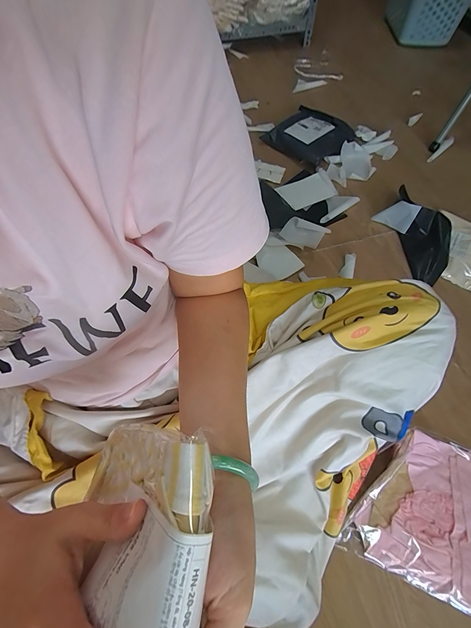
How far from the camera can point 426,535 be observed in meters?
0.459

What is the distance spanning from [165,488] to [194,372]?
112 millimetres

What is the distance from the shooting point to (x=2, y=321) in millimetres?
213

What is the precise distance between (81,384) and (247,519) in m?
0.248

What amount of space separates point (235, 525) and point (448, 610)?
51.0 cm

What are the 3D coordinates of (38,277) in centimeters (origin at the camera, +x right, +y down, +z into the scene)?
(-13.1, -2.4, 18.9)

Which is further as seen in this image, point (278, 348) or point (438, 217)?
point (438, 217)

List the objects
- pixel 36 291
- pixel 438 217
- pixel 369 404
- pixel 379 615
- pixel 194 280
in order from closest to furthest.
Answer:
pixel 36 291 < pixel 194 280 < pixel 369 404 < pixel 379 615 < pixel 438 217

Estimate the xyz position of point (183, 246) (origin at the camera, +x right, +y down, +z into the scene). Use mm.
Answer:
(-39, -50, 210)

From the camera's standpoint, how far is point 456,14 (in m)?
1.220

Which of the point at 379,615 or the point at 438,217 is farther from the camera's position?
the point at 438,217

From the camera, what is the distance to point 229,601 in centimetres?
15.9

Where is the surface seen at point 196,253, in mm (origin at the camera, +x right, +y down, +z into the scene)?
(-31, -48, 226)

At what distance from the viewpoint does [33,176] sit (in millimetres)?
140

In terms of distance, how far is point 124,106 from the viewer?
0.119m

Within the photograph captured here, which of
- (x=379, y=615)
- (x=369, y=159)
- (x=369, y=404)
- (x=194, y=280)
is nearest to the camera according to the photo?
(x=194, y=280)

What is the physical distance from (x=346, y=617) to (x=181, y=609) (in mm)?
466

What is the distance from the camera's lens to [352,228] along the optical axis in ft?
2.593

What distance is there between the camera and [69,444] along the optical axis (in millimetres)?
348

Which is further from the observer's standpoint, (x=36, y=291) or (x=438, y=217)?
(x=438, y=217)

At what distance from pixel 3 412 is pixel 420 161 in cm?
122.7

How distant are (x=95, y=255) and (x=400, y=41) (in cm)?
201.4

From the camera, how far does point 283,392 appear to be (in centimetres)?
38.6
